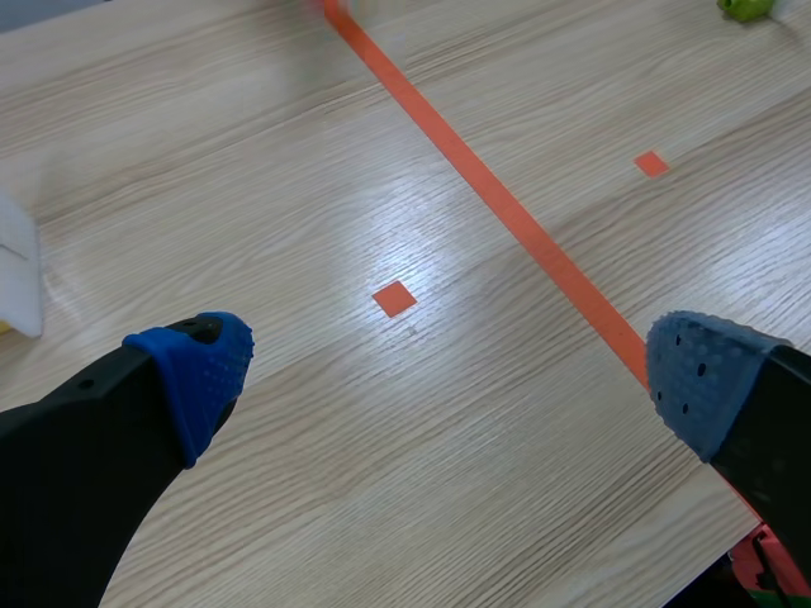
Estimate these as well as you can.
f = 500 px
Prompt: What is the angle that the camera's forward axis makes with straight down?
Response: roughly 25 degrees

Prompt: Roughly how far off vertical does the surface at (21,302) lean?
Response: roughly 8 degrees

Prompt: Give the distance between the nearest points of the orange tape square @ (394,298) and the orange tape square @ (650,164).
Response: roughly 0.186 m

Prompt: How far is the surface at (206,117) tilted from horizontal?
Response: roughly 0 degrees

